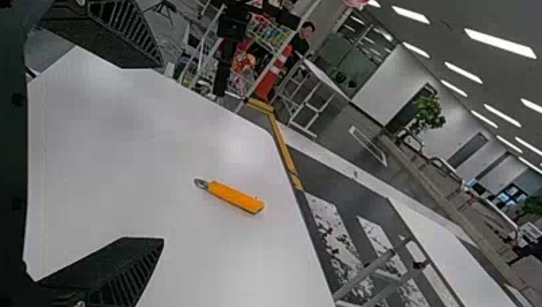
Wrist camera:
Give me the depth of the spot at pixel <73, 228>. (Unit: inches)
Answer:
13.9 in
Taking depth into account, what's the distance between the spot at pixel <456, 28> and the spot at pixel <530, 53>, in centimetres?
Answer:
126.2 cm
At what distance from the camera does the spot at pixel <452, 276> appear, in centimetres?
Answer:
106.3 cm
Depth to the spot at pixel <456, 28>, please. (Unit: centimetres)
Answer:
483.4 cm
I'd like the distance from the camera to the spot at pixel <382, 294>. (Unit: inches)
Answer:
64.4 in
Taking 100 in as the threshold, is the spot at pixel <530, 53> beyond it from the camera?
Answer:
Yep
